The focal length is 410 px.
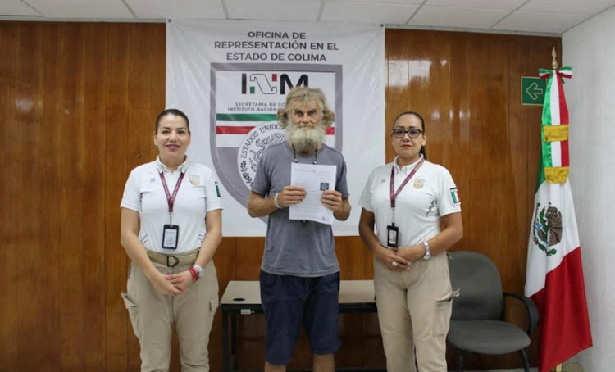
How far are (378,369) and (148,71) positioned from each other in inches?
112

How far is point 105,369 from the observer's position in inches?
123

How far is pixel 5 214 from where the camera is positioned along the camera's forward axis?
10.1 ft

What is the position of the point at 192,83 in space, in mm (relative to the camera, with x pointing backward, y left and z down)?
(-3121, 885, -791)

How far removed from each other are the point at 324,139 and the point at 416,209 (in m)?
0.62

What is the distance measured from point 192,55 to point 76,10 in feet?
2.74

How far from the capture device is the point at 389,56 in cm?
325

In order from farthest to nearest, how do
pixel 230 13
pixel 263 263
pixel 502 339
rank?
pixel 230 13 > pixel 502 339 > pixel 263 263

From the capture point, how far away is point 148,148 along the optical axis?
10.2 ft

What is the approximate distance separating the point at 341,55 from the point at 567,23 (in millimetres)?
1746

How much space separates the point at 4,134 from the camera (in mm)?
3082

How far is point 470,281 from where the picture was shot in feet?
9.84

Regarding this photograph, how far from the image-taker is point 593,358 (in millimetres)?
2967

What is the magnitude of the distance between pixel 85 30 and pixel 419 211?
2.81 m

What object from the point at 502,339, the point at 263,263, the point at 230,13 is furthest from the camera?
the point at 230,13

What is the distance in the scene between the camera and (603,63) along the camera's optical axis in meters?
2.88

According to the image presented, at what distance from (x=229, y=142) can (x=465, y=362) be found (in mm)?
2558

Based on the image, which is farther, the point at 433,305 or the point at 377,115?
the point at 377,115

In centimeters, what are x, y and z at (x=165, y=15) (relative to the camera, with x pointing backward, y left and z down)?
(-303, 106, -127)

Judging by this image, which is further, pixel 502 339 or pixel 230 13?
pixel 230 13

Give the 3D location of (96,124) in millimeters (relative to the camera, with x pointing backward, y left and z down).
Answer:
(-3109, 1616, -468)

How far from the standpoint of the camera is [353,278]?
3.24 m
